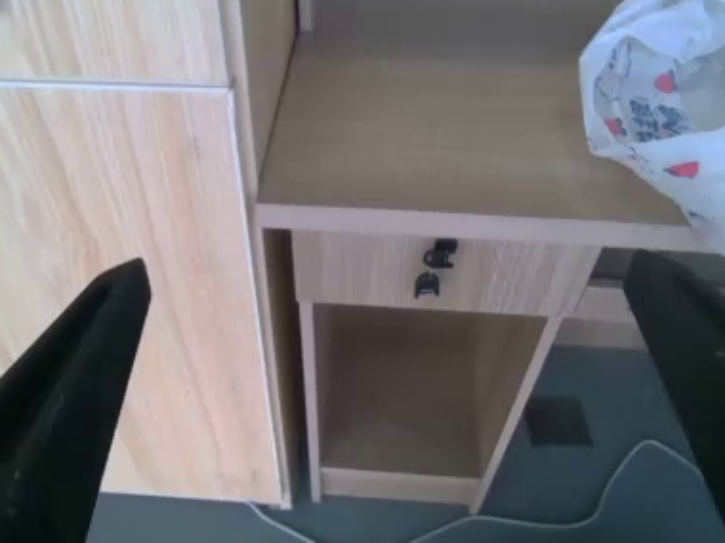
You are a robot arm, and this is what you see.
the surface at (x=174, y=235) depth (from camera) (metres)	0.585
camera depth of the surface at (x=29, y=82) (metres)	0.477
foreground pick, the surface at (x=203, y=393) vs the surface at (x=590, y=109)	surface at (x=590, y=109)
the surface at (x=372, y=496) depth estimate (metres)	1.069
